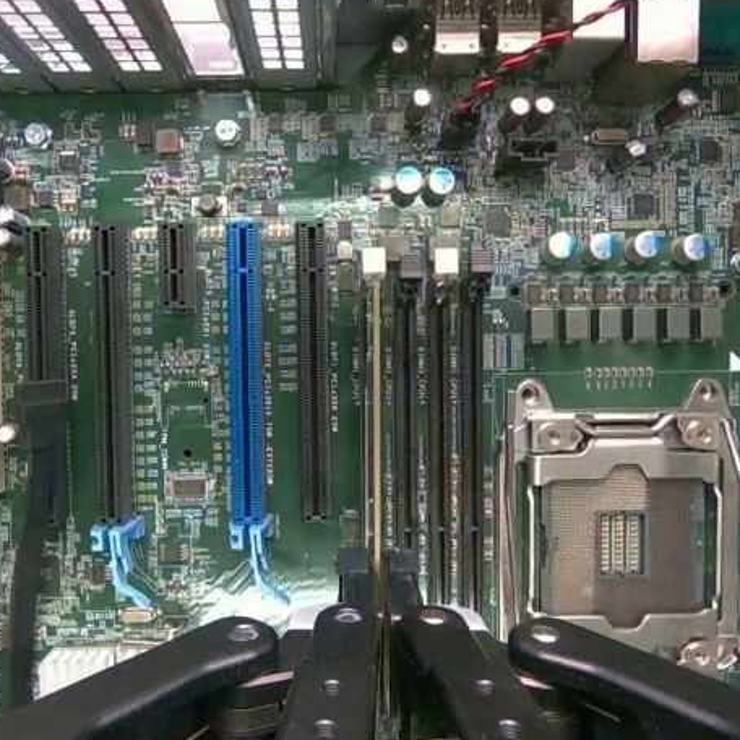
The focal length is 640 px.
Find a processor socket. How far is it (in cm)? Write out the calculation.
Position in the image: (622, 500)
Edge pixels: (499, 527), (739, 527)
Size in the image = 739 − 499 = 240 px
Physical size ≈ 7.6 cm
Distance = focal length × physical size / size in the image = 640 × 7.6 / 240 = 20.3 cm
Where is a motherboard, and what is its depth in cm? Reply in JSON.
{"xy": [323, 326], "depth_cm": 19.5}
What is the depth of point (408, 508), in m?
0.20
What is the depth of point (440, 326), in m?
0.20
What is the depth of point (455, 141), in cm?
19.4
